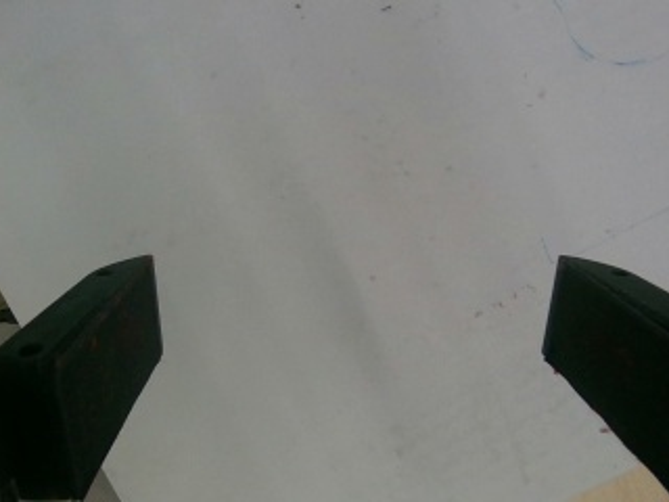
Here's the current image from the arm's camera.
Query: More than 10 cm between the camera and the spot at pixel (x=598, y=80)? (yes/no)
Result: Yes.
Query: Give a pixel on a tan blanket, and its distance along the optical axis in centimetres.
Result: No tan blanket visible.
Query: Determine whether the spot at pixel (x=590, y=93) is positioned at a distance of less than 13 cm from the camera. (yes/no)
Result: No.
